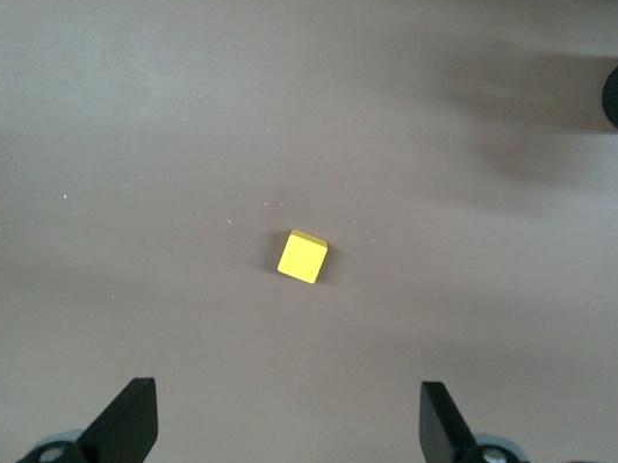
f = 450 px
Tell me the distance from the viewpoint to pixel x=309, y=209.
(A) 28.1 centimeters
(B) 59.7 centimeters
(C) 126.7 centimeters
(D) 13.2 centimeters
(B)
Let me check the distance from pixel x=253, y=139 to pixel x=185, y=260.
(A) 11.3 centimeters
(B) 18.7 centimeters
(B)
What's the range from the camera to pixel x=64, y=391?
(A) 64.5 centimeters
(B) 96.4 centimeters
(A)
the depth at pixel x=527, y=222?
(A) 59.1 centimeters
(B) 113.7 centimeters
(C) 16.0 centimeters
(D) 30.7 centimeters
(A)
